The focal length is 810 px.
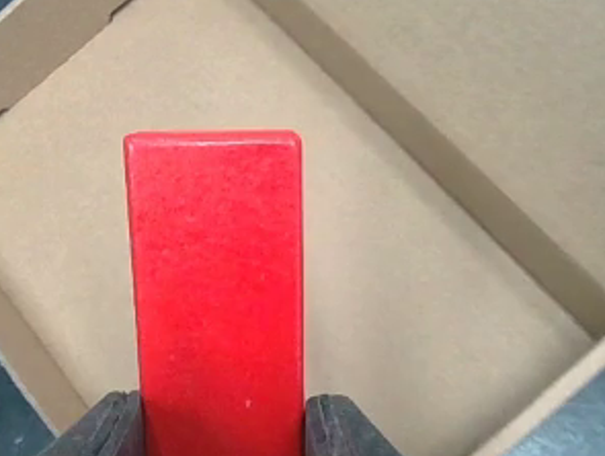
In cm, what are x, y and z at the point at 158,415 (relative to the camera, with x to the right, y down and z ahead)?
(-2.5, 3.2, 13.5)

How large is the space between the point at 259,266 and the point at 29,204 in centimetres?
17.0

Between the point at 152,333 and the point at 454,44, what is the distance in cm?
12.6

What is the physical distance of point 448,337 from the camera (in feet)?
0.78

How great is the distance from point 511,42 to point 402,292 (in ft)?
0.25

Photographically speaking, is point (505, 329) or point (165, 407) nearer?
point (165, 407)

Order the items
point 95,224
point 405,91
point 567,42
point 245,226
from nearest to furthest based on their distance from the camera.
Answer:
point 245,226
point 567,42
point 405,91
point 95,224

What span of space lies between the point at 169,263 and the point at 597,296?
0.414 ft

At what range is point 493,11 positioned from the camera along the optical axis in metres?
0.21

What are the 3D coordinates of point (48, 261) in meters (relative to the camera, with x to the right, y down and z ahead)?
(-0.086, 0.012, 0.269)

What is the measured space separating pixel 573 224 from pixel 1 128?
7.75 inches

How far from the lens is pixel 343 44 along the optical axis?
24.4cm

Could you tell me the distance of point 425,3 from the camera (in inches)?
8.75

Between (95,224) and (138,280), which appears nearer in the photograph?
(138,280)

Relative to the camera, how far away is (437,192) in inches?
9.94

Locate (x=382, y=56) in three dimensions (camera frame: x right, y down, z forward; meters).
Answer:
(0.022, -0.047, 0.233)

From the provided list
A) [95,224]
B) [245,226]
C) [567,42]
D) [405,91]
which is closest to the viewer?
[245,226]

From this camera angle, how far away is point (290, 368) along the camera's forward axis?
0.442 feet

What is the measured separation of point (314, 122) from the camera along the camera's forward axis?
0.27 meters

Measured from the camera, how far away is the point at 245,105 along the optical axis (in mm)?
274

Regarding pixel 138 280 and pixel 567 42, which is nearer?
pixel 138 280

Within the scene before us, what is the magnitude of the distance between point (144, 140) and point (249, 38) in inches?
6.36

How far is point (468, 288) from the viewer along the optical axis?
9.50 inches
